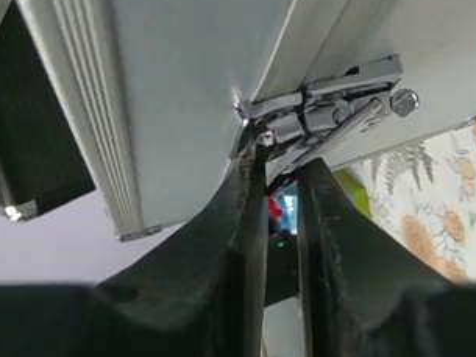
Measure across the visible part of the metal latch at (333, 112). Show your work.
Real size: about 3.2 cm
Edges: (259, 143), (393, 88)
Size in the image = sqrt((393 - 259)^2 + (143 - 88)^2) = 145 px
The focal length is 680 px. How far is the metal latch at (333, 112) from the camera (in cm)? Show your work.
Depth = focal length * real size / size in the image = 680 * 3.2 / 145 = 15.0 cm
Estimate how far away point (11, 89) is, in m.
0.387
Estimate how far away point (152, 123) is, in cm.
12.7
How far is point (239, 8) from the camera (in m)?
0.096
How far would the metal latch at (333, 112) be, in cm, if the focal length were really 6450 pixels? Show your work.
Depth = focal length * real size / size in the image = 6450 * 3.2 / 145 = 142.3 cm
